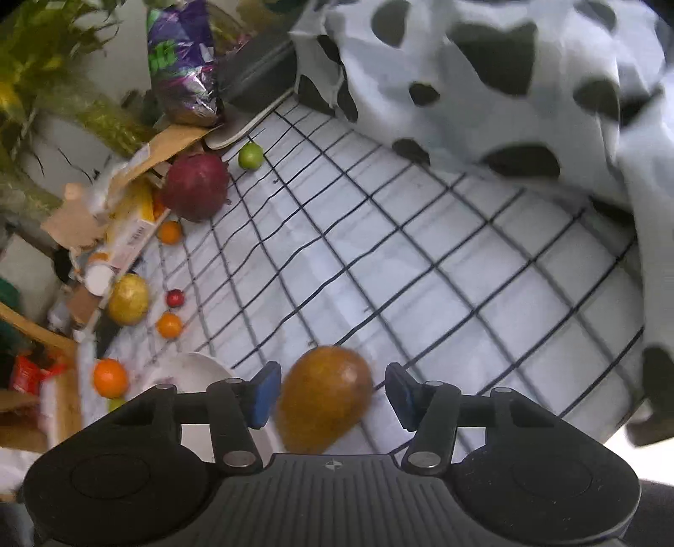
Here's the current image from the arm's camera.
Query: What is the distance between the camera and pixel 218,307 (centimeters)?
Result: The depth is 27.6 centimeters.
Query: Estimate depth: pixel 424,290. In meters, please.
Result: Roughly 0.185 meters.
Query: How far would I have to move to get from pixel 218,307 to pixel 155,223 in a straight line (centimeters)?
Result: approx 22.9 centimeters
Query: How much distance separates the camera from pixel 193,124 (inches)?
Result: The depth is 14.4 inches.
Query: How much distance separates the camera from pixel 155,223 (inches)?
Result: Pixel 155,223 sits about 15.8 inches away.
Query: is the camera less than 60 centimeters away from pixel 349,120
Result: yes
